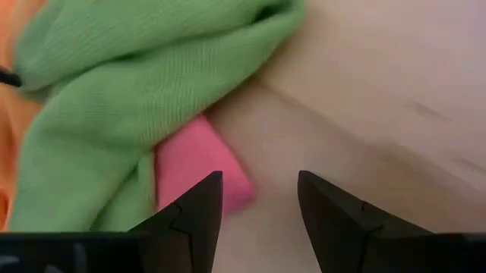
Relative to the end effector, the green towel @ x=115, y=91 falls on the left.
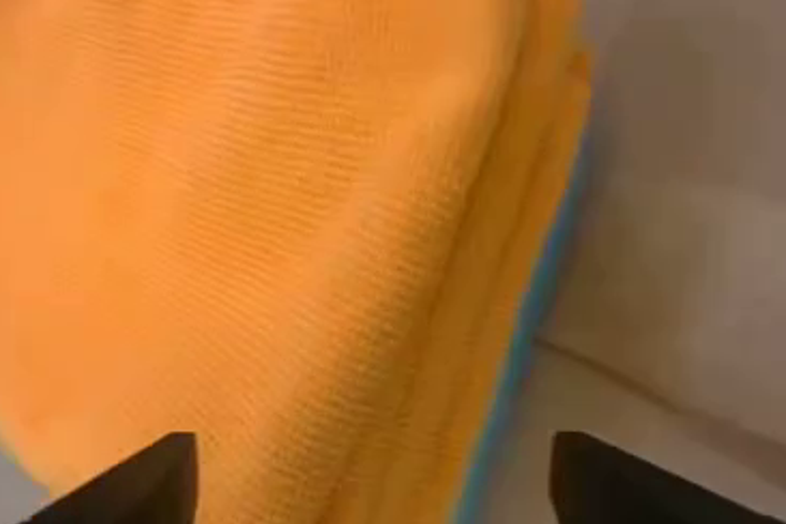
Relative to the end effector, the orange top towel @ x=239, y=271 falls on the left.
